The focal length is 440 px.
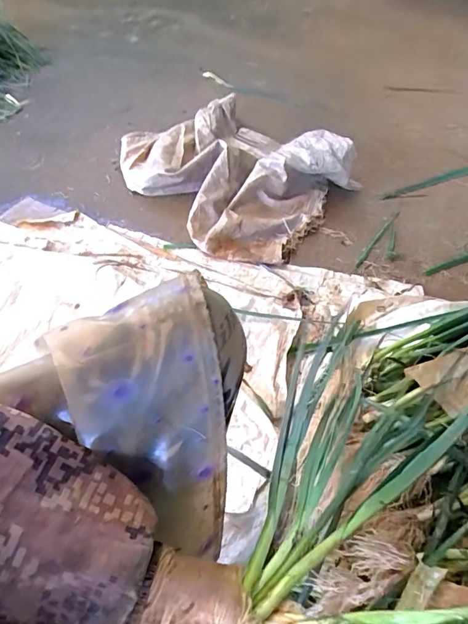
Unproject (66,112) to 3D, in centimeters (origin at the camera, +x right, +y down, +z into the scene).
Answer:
(-54.8, -65.3, 144.8)

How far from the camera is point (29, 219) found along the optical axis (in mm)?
1071

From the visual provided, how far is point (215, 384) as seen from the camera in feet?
1.191

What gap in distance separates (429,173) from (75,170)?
38.13 inches

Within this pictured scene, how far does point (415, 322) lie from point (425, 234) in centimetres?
30.1

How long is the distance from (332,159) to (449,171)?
0.400m

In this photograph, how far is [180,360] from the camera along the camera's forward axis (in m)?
0.348

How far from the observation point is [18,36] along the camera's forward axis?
1614 mm

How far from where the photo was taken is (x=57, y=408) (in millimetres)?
344

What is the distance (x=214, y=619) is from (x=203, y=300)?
227 millimetres

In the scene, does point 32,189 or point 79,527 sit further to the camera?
point 32,189

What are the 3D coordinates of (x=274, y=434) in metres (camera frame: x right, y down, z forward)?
(0.063, 0.191, 0.690)

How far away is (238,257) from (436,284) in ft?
1.420

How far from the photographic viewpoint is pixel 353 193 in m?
1.086

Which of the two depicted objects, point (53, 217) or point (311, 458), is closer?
point (311, 458)

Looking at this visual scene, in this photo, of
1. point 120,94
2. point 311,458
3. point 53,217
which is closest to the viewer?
point 311,458

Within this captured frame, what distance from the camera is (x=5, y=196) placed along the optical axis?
45.56 inches

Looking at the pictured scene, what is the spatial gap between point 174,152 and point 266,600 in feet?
3.373

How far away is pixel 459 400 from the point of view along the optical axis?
601 mm

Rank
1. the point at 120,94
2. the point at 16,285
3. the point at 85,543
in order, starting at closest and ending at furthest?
the point at 85,543, the point at 16,285, the point at 120,94

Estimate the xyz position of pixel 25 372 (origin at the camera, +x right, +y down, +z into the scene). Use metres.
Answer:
(-0.170, 0.049, 0.361)

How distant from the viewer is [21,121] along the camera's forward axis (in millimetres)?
1376
